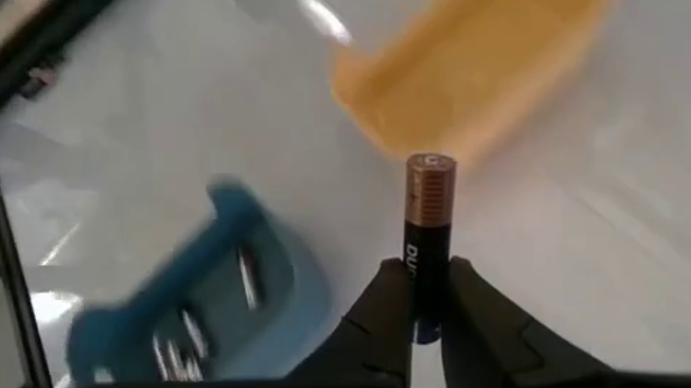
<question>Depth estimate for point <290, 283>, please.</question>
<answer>31.3 centimeters.</answer>
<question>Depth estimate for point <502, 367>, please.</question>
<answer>5.8 centimeters.</answer>
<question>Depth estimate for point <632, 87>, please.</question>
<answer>26.5 centimeters.</answer>
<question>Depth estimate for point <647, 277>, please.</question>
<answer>22.9 centimeters.</answer>
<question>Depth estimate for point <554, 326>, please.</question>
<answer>24.0 centimeters.</answer>
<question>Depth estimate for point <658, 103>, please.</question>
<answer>25.6 centimeters.</answer>
